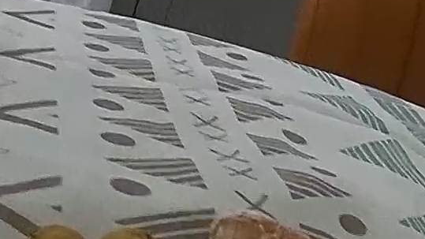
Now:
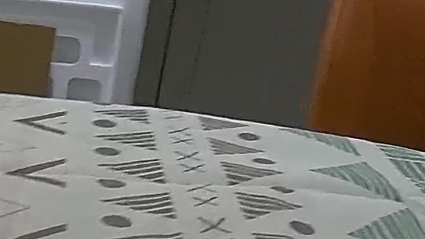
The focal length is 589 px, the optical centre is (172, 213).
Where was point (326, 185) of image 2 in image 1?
[315, 106]
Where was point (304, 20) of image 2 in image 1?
out of view
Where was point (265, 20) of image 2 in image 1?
out of view
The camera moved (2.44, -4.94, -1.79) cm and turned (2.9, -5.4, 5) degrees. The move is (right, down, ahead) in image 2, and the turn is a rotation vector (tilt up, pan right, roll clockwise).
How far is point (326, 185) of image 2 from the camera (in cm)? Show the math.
Same point in image 1: (315, 106)
Lens distortion: too large to triangulate
Depth by eye ≈ 45.0 cm
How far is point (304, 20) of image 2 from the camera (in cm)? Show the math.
Same point in image 1: out of view, so can't triangulate
Depth by eye ≈ 166.6 cm
